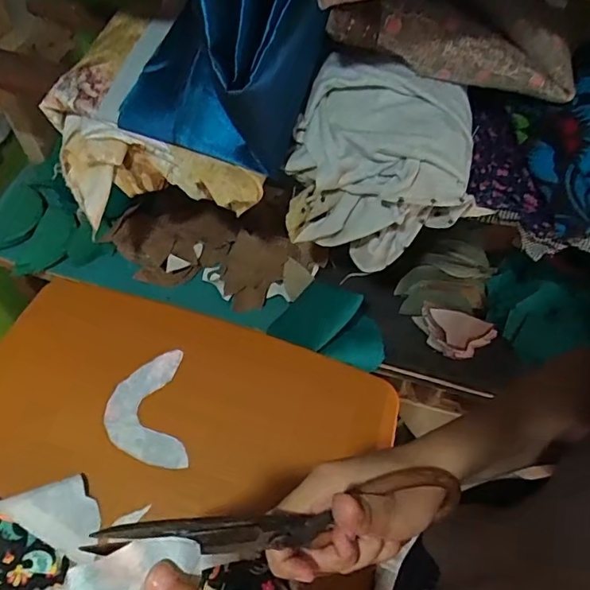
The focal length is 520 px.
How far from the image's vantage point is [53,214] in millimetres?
816

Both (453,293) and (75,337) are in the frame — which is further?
(453,293)

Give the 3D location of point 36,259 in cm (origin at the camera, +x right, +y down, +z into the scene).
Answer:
(-39.5, -5.4, 78.9)

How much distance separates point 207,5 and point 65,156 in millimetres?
247

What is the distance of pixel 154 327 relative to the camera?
62.7cm

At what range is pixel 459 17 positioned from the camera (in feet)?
1.518

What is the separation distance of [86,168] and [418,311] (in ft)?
1.601

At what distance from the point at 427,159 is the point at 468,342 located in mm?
320

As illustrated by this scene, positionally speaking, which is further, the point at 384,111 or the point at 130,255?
the point at 130,255

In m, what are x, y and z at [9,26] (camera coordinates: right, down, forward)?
(-0.379, -0.355, 0.684)

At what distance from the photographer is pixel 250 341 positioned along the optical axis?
62.8 centimetres

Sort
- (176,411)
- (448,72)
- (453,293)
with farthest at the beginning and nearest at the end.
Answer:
(453,293) → (176,411) → (448,72)

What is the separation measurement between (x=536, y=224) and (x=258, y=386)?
346 millimetres

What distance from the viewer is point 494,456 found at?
12.91 inches

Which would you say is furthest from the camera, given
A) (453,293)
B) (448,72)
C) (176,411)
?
(453,293)

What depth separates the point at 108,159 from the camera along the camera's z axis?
0.572 meters

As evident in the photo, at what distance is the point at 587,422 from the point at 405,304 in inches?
16.88

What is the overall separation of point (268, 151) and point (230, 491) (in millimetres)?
352

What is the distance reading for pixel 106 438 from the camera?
566 millimetres

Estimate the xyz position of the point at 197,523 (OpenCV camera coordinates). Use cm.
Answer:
(-4.5, 10.6, 24.0)

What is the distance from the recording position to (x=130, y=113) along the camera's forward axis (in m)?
0.533

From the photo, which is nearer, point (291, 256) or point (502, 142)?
point (502, 142)

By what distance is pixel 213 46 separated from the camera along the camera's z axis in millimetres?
425
